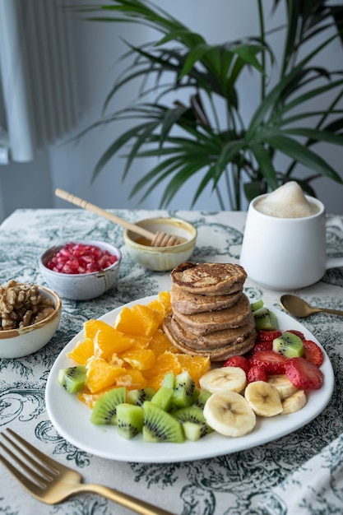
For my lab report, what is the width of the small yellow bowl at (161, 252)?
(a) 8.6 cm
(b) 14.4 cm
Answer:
(a) 8.6 cm
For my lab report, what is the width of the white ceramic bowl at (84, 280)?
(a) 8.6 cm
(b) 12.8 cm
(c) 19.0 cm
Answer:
(a) 8.6 cm
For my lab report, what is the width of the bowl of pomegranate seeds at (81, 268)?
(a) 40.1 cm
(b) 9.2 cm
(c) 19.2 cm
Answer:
(b) 9.2 cm
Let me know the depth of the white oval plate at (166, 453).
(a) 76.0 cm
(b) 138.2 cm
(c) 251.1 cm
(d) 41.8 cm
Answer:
(a) 76.0 cm
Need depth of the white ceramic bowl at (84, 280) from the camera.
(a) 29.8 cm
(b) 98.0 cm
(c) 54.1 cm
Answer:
(b) 98.0 cm
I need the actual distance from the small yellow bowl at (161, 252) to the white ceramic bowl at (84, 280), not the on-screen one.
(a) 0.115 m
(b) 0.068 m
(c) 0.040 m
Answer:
(a) 0.115 m
